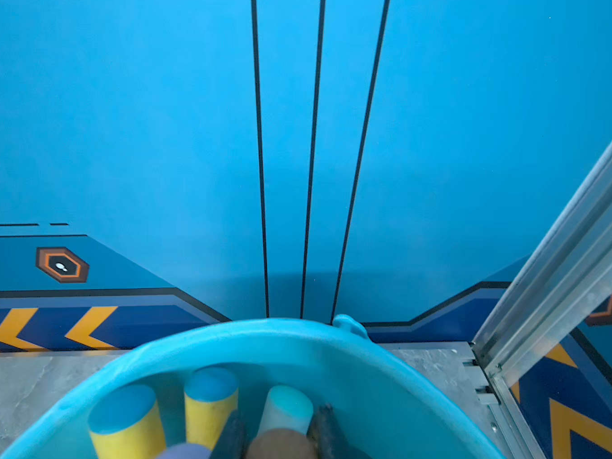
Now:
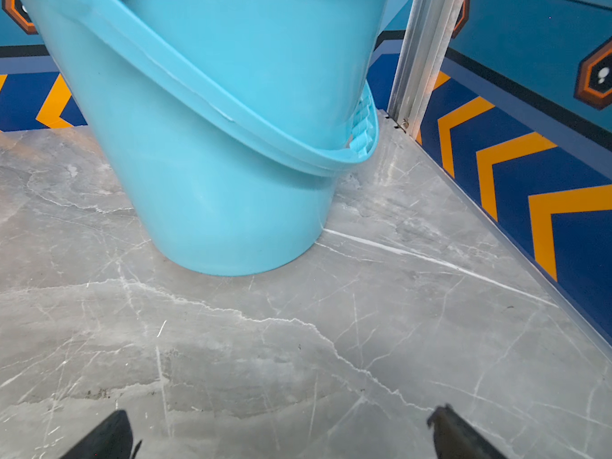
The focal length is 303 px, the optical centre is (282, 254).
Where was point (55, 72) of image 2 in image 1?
[87, 306]
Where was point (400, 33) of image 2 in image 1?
[504, 283]
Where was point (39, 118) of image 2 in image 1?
[69, 336]
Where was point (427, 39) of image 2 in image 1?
[546, 307]
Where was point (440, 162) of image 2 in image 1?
[548, 450]
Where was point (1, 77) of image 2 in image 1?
[31, 309]
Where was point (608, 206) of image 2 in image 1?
out of view
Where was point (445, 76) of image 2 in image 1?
[568, 355]
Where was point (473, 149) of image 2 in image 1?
out of view
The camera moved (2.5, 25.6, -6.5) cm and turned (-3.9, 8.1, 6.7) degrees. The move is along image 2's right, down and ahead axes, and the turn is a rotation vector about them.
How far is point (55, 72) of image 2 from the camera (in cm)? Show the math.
Match in image 1: (87, 306)
Lens distortion: small, but non-square pixels can throw off triangulation
Depth ~ 35.4 cm
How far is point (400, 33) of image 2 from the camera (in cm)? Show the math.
Match in image 1: (504, 283)
Lens distortion: small, but non-square pixels can throw off triangulation
Depth ~ 40.3 cm
